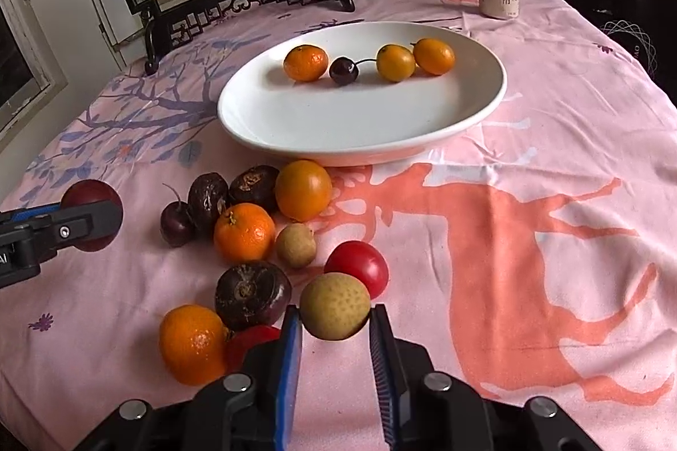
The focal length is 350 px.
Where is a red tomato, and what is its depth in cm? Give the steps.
Location: (360, 260)
Opposite edges: (333, 251), (388, 280)
Size in the image = sqrt((388 - 333)^2 + (280 - 251)^2) = 62 px
Physical size ≈ 3.1 cm
Distance = focal length * physical size / size in the image = 350 * 3.1 / 62 = 17.5 cm
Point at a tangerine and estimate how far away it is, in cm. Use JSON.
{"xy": [192, 332], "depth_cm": 15.1}
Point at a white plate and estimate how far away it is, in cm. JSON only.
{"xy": [369, 121], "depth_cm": 27.7}
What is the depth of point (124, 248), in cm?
24.2
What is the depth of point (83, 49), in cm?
105.0
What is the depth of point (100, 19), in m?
1.06
